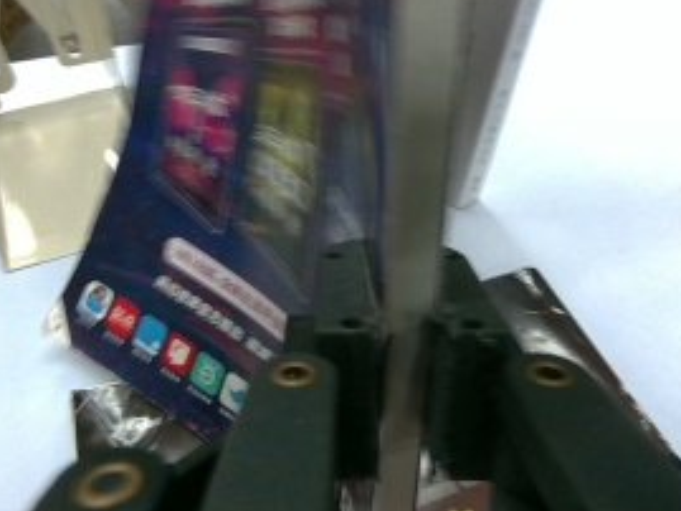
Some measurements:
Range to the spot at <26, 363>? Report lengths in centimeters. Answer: approximately 22.5 cm
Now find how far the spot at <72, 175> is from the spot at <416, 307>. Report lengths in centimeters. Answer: approximately 27.2 cm
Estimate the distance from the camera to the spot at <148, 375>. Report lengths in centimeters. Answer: approximately 20.8 cm
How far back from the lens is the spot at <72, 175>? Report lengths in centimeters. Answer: approximately 30.0 cm
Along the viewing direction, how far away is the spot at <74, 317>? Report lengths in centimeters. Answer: approximately 22.0 cm
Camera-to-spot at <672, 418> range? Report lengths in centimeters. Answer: approximately 22.2 cm
